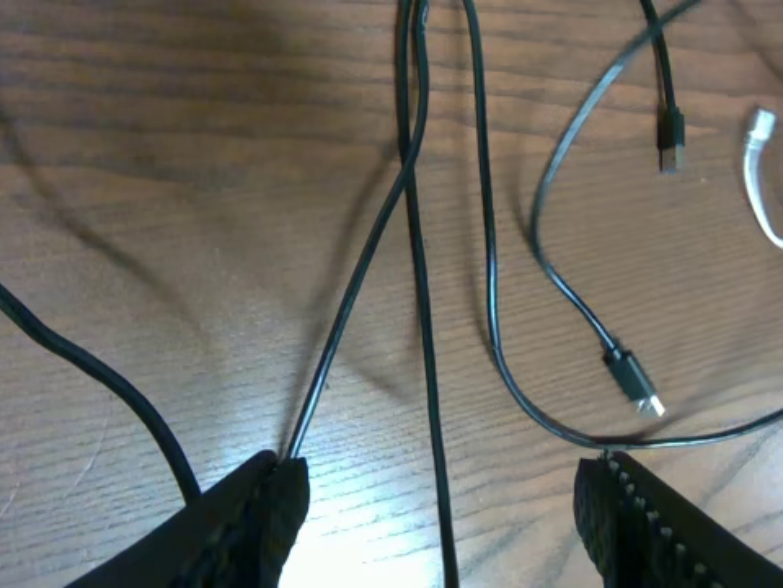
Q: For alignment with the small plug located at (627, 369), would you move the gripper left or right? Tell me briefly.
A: Right!
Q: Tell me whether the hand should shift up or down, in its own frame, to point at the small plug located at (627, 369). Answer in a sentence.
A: It's down.
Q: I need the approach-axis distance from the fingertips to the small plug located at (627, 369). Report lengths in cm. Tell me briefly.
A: Around 16.5 centimetres to go.
